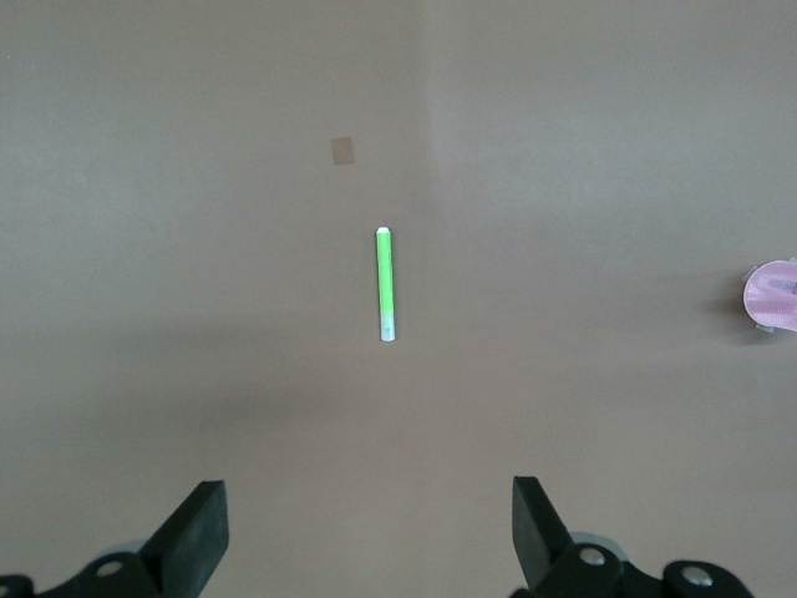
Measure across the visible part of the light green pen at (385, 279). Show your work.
Actual size: about 13.3 cm
Edges: (383, 227), (388, 340)
Size in pixels = sqrt((388 - 383)^2 + (340 - 227)^2) = 113 px
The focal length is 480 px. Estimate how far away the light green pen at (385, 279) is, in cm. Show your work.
Depth = focal length * actual size / size in pixels = 480 * 13.3 / 113 = 56.5 cm
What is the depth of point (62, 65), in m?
0.526
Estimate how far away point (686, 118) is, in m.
0.559
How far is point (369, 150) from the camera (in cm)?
55.0
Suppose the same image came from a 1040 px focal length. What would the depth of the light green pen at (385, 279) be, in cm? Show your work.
Depth = focal length * actual size / size in pixels = 1040 * 13.3 / 113 = 122.4 cm
